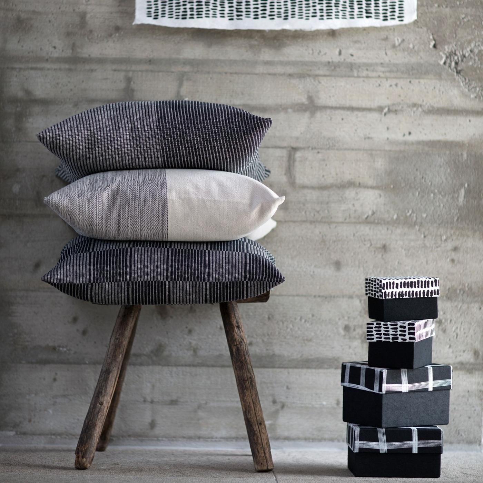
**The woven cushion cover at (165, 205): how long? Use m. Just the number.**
0.43

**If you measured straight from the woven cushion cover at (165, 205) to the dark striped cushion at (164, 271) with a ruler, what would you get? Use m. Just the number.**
0.12

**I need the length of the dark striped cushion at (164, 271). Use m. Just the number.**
0.44

